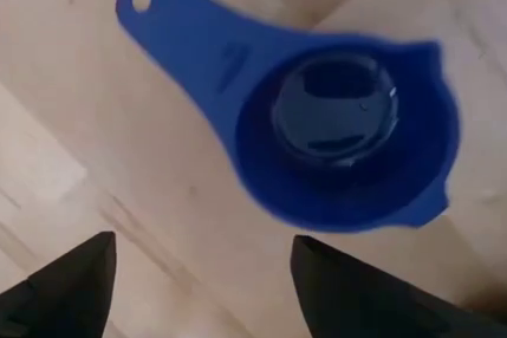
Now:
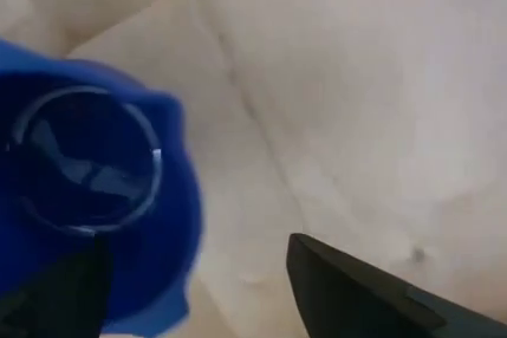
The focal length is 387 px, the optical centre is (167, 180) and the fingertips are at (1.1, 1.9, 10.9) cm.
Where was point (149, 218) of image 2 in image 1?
[393, 141]
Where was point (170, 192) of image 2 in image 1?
[422, 115]
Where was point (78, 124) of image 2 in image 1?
[328, 79]
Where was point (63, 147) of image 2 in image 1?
[316, 98]
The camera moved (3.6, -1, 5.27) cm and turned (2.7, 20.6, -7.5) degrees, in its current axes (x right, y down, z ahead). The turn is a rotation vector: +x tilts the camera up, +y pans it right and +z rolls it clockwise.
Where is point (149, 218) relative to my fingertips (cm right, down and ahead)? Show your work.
Same point in image 1: (393, 141)
Lens distortion: small
With the camera's turn undone = (393, 141) rotated by (-2.7, -20.6, 7.5) degrees = (235, 181)
Shift in x = 235 - 149 = 86 px
Pixels from centre = 235 - 167 = 68 px
Depth = (focal length * move right - pixels from centre * move ahead) / shift = (387 * 3.6 - 68 * 5.27) / 86 = (1393.2 - 358.36) / 86 = 1034.84 / 86 = 12.0 cm
Right of the camera = (x - centre x) * depth / focal length = (149 - 167) * 12.0 / 387 = -0.6 cm
Down from the camera = (y - centre y) * depth / focal length = (218 - 180) * 12.0 / 387 = 1.2 cm
From the fingertips = (right, down, depth) - fingertips = (-0.6, 1.2, 12.0) - (1.1, 1.9, 10.9) = (-1.7, -0.7, 1.1) cm
Would the fingertips close on that exact spot? maybe
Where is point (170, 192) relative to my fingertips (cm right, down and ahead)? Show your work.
Same point in image 1: (422, 115)
Lens distortion: small
With the camera's turn undone = (422, 115) rotated by (-2.7, -20.6, 7.5) degrees = (258, 162)
Shift in x = 258 - 170 = 88 px
Pixels from centre = 258 - 167 = 91 px
Depth = (focal length * move right - pixels from centre * move ahead) / shift = (387 * 3.6 - 91 * 5.27) / 88 = (1393.2 - 479.57) / 88 = 913.63 / 88 = 10.4 cm
Right of the camera = (x - centre x) * depth / focal length = (170 - 167) * 10.4 / 387 = 0.1 cm
Down from the camera = (y - centre y) * depth / focal length = (192 - 180) * 10.4 / 387 = 0.3 cm
From the fingertips = (right, down, depth) - fingertips = (0.1, 0.3, 10.4) - (1.1, 1.9, 10.9) = (-1.0, -1.6, -0.5) cm
Would the fingertips close on that exact spot? maybe
